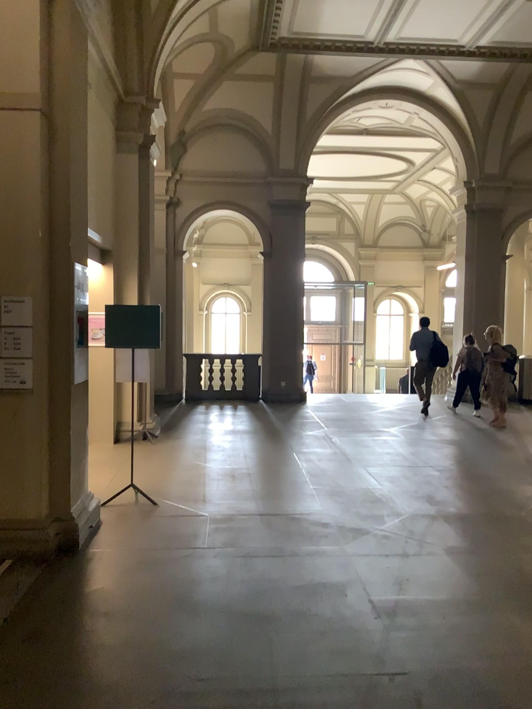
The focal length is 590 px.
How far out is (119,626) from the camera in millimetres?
3166

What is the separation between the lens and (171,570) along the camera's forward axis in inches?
152

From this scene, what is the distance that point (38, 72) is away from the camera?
409 cm

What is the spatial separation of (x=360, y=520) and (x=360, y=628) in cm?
166

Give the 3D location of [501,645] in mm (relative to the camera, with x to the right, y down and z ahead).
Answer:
(1223, 1544, 3043)

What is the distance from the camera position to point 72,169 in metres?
4.30

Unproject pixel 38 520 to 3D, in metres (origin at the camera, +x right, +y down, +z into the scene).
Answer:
(-1.63, 1.26, 4.25)

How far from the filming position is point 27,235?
4.09 meters

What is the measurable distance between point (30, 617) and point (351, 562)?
206 centimetres

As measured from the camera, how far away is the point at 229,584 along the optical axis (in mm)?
3691

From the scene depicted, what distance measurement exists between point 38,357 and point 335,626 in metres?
2.64

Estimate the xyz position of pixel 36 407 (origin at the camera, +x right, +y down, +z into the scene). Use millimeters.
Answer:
(-1625, 429, 4180)

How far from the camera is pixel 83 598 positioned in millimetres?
3473

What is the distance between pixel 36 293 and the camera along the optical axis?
4137 mm

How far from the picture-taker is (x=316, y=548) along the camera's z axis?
14.1 feet

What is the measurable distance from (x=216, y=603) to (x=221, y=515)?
4.90 feet
